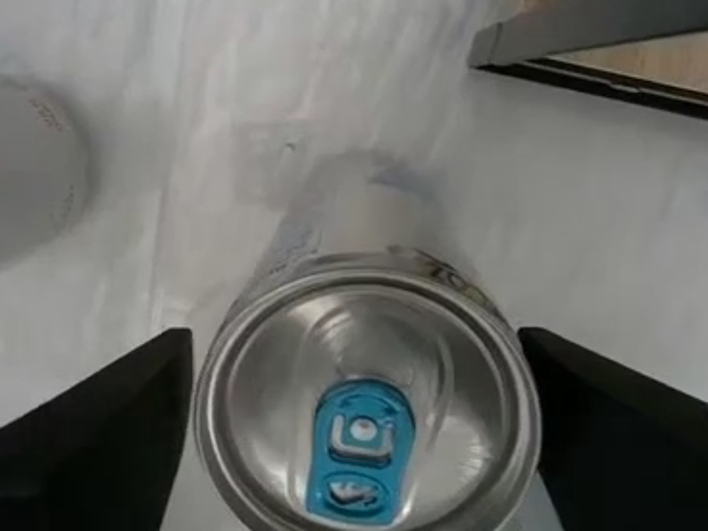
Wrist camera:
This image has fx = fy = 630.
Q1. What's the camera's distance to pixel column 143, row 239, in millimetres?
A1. It's 229 mm away.

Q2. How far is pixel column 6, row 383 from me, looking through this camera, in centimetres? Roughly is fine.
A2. Depth: 25 cm.

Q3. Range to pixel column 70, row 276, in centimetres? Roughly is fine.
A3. 23 cm.

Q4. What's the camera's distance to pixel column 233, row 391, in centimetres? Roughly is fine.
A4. It's roughly 9 cm from the lens.

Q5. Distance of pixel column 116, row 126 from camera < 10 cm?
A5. no

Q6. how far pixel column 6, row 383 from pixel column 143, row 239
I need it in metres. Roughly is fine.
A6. Roughly 0.09 m.

